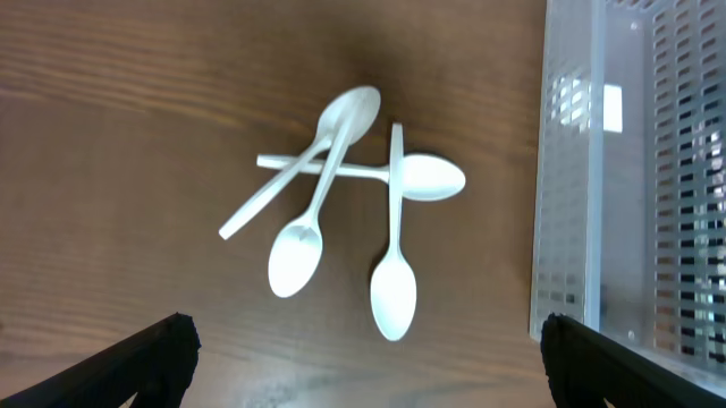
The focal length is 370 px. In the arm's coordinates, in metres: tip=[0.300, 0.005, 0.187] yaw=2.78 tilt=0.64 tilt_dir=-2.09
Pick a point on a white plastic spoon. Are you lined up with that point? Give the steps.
White plastic spoon: at (296, 253)
Spot straight below the gripper: (333, 291)
Offset right in the image ~ -0.029 m
Offset up in the image ~ 0.029 m
Image right, in the arm's axes = (cos(yaw), sin(yaw)) = (cos(2.78), sin(2.78)) = (-0.935, 0.354)
Image up, in the arm's axes = (-sin(yaw), cos(yaw)) = (-0.354, -0.935)
Move = offset right * image right + offset up * image up = -0.029 * (-0.935, 0.354) + 0.029 * (-0.354, -0.935) = (0.017, -0.037) m
Target = tip + move = (0.300, 0.005) + (0.017, -0.037) = (0.317, -0.032) m
Distance to move = sqrt(0.017**2 + (-0.037)**2) = 0.041 m
Lined up (within 0.02 m)? 0.041 >= 0.02, so no
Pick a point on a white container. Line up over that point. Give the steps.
White container: at (629, 273)
Spot straight below the gripper: (333, 291)
Offset right in the image ~ 0.254 m
Offset up in the image ~ 0.015 m
Image right, in the arm's axes = (cos(yaw), sin(yaw)) = (cos(2.78), sin(2.78)) = (-0.935, 0.354)
Image up, in the arm's axes = (-sin(yaw), cos(yaw)) = (-0.354, -0.935)
Move = offset right * image right + offset up * image up = 0.254 * (-0.935, 0.354) + 0.015 * (-0.354, -0.935) = (-0.243, 0.076) m
Target = tip + move = (0.300, 0.005) + (-0.243, 0.076) = (0.057, 0.081) m
Distance to move = sqrt((-0.243)**2 + 0.076**2) = 0.255 m
Lined up before the move (within 0.02 m)? 0.255 >= 0.02, so no
